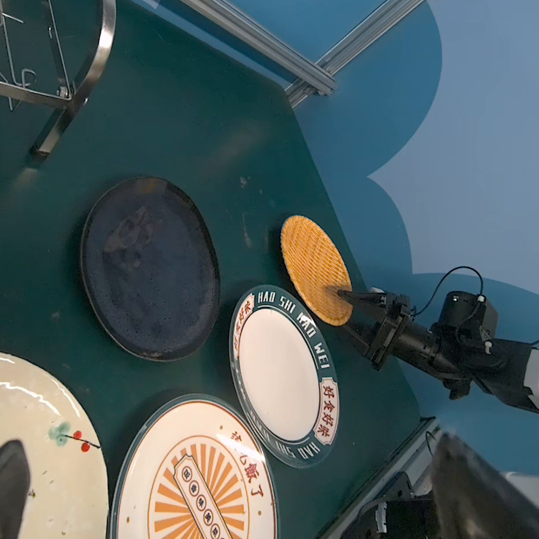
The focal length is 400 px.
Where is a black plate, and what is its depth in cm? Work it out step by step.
Position in the image: (149, 265)
Edges: (121, 182), (178, 358)
Apparent span = sqrt((178 - 121)^2 + (358 - 182)^2) = 185 px
Actual span: about 17.4 cm
Depth = focal length * actual span / apparent span = 400 * 17.4 / 185 = 37.6 cm
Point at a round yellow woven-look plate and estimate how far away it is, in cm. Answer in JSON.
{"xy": [315, 265], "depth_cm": 65.3}
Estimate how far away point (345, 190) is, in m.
0.908
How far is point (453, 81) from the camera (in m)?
0.776
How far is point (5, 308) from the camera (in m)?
0.299
